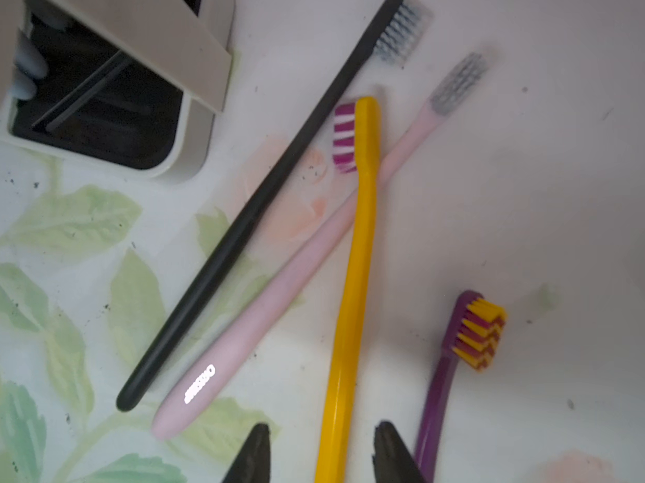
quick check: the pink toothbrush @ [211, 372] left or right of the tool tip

Left

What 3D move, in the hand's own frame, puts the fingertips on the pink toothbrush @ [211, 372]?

4.8 centimetres left, 2.6 centimetres down, 4.6 centimetres forward

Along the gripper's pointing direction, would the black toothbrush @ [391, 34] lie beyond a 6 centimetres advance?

Yep

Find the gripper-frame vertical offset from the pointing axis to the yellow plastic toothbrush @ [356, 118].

6.7 centimetres up

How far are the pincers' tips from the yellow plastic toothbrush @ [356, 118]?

9.9 centimetres

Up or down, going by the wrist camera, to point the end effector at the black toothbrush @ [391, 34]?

Up

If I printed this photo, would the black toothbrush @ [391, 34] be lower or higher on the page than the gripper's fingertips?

Higher

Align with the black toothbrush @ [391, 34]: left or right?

Right

